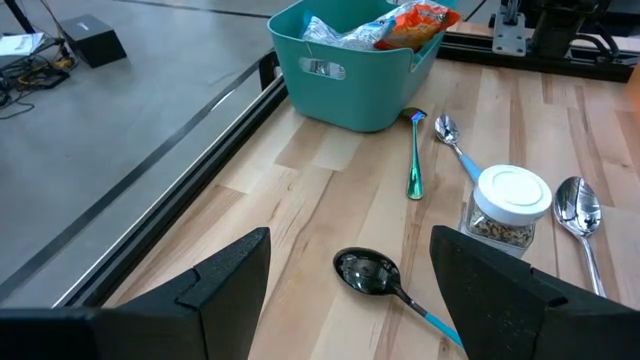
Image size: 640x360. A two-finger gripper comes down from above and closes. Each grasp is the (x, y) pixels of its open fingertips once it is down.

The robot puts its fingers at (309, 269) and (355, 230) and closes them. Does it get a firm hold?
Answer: No

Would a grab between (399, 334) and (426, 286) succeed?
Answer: No

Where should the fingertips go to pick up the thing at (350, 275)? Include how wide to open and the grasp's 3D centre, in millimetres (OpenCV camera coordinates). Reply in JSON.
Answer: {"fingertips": [[345, 303], [393, 254]], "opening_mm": 65, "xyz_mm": [42, 82, 282]}

